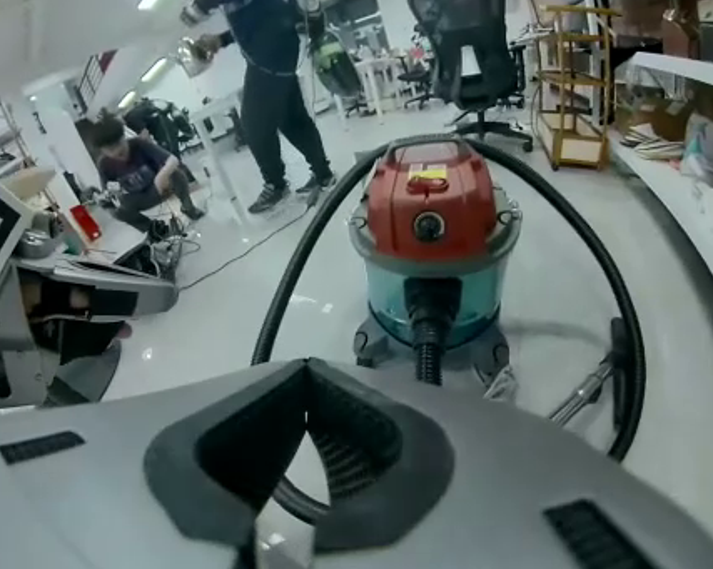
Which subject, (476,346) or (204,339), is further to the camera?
(204,339)

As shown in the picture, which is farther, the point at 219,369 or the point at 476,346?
the point at 219,369

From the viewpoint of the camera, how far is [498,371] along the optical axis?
1.630 feet

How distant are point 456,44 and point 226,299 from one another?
1672mm

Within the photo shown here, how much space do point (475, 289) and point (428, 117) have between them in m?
2.773

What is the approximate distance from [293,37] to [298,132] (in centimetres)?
51.3

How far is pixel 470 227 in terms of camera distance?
34.7 centimetres

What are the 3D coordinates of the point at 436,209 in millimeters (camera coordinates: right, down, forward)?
(113, -101, 340)

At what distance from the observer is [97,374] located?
67.4 centimetres

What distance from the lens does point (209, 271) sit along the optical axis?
1.064 m

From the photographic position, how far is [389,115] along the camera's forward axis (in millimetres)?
2936

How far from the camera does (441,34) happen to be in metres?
0.934

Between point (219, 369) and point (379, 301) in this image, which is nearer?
point (379, 301)

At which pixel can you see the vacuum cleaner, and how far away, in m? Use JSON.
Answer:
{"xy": [429, 224], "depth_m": 0.348}

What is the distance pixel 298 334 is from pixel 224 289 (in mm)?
442

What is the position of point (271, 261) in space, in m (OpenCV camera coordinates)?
(-0.361, -0.094, 1.033)

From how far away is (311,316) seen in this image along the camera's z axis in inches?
30.61

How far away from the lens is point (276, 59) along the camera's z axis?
0.816 m
